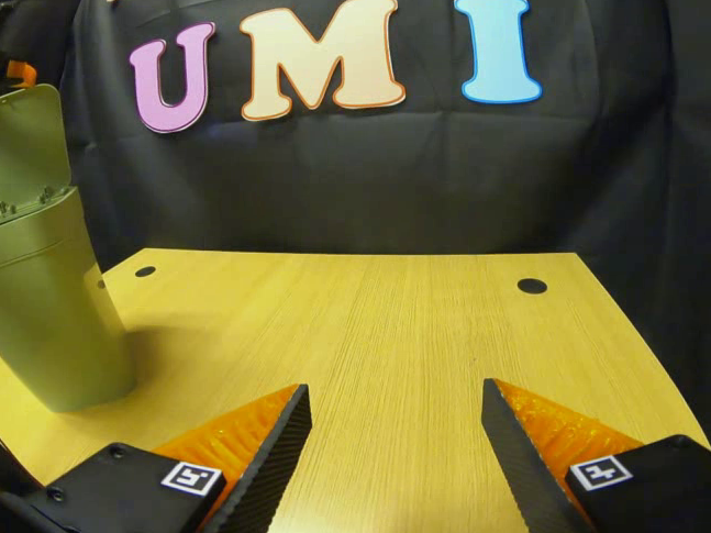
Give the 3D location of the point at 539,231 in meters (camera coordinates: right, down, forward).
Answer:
(0.389, -0.086, 0.697)

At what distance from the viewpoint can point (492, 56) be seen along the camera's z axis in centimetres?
55.1

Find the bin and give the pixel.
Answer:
(35, 306)

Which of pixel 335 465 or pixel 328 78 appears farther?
pixel 328 78

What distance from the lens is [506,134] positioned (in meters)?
0.62

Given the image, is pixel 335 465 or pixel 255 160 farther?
pixel 255 160

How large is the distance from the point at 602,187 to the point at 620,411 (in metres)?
0.56

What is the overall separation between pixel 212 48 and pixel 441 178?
61.7cm

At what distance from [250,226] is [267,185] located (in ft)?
0.40

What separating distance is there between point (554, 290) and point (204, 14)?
1.01 m

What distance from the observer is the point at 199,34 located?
2.003 ft

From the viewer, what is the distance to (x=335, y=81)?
633 mm

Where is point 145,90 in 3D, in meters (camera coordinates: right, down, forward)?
(-0.535, -0.486, 0.686)

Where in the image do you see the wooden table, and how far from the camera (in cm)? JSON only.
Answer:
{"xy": [377, 325], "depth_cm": 52.2}

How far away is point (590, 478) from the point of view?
0.06m

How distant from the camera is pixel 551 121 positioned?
58.5 centimetres

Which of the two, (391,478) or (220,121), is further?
(220,121)

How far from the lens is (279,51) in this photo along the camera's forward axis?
0.62 meters

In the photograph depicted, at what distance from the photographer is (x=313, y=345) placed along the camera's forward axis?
0.49 metres
